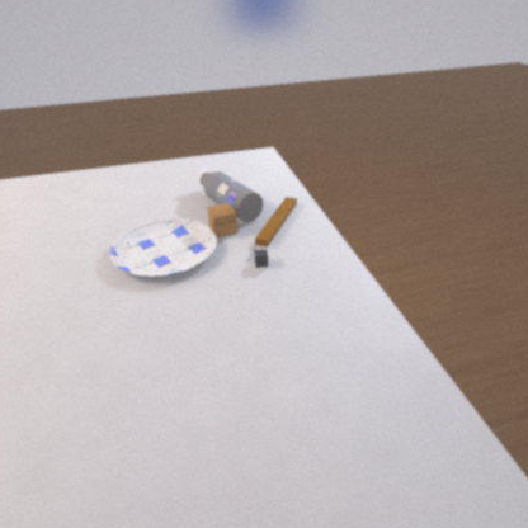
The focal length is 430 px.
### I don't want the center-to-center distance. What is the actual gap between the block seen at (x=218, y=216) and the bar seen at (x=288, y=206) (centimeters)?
roughly 4.2 cm

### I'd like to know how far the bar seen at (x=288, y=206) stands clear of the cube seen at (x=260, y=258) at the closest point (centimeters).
roughly 3.5 cm

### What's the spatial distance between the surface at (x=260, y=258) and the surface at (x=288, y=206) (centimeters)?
roughly 17.9 cm

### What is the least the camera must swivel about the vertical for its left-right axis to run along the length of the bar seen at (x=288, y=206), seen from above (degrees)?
roughly 69°

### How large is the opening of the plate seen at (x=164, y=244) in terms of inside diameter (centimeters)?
roughly 16.1 cm

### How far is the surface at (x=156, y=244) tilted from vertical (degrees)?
roughly 90°

